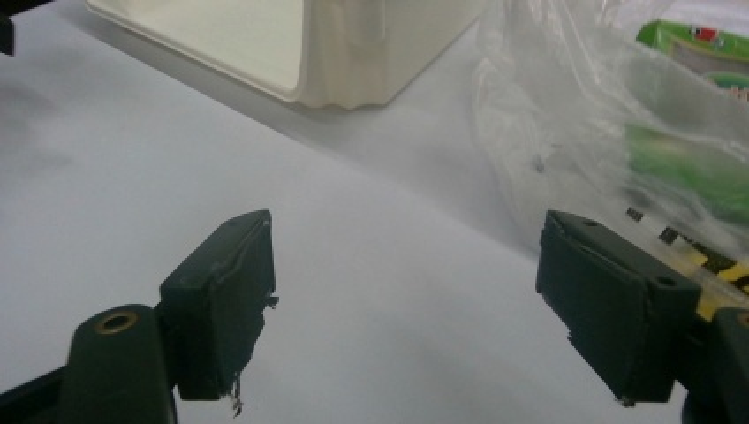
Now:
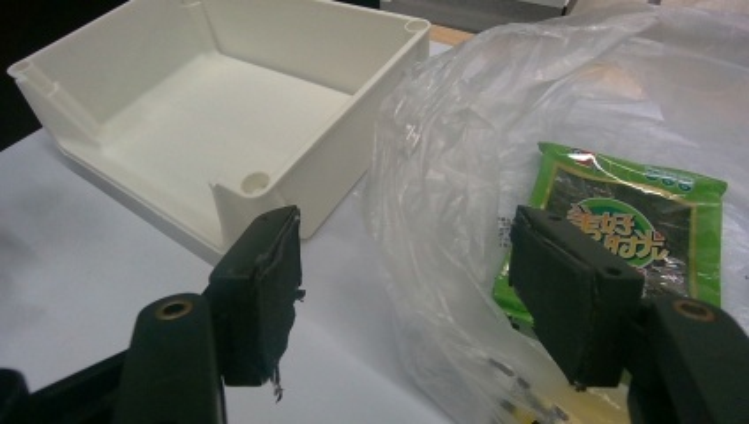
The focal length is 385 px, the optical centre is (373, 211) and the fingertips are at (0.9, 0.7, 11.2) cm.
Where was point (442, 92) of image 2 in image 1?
out of view
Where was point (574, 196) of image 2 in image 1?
[697, 69]
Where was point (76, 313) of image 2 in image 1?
[108, 165]
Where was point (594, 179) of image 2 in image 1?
[717, 56]
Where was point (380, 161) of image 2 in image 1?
out of view
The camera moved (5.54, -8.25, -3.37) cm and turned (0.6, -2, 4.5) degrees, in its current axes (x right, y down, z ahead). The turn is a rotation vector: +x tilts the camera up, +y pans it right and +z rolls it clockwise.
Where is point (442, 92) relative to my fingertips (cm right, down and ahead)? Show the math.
In image 1: out of view, so can't triangulate
Estimated depth ≈ 19.9 cm
Right of the camera = (x - centre x) × depth / focal length = (442 - 373) × 19.9 / 385 = 3.6 cm
Down from the camera = (y - centre y) × depth / focal length = (92 - 211) × 19.9 / 385 = -6.2 cm
From the fingertips = (right, down, depth) - fingertips = (3.6, -6.2, 19.9) - (0.9, 0.7, 11.2) = (2.7, -6.9, 8.7) cm
Is that point where the fingertips would close? no
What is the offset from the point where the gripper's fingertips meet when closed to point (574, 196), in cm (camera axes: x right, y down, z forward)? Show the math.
In image 1: (697, 69)
Lens distortion: small
With the camera's turn undone = (697, 69) rotated by (-0.6, 2, -4.5) degrees = (707, 43)
Shift in y = 43 - 196 = -153 px
Pixels from centre = 43 - 211 = -168 px
Depth = (focal length × move down - pixels from centre × move ahead) / shift = (385 × (-8.25) - (-168) × (-3.37)) / (-153) = (-3176.25 - 566.16) / (-153) = -3742.41 / (-153) = 24.5 cm
Right of the camera = (x - centre x) × depth / focal length = (574 - 373) × 24.5 / 385 = 12.8 cm
Down from the camera = (y - centre y) × depth / focal length = (196 - 211) × 24.5 / 385 = -1.0 cm
From the fingertips = (right, down, depth) - fingertips = (12.8, -1.0, 24.5) - (0.9, 0.7, 11.2) = (11.9, -1.7, 13.3) cm
Is that point where the fingertips would close? no
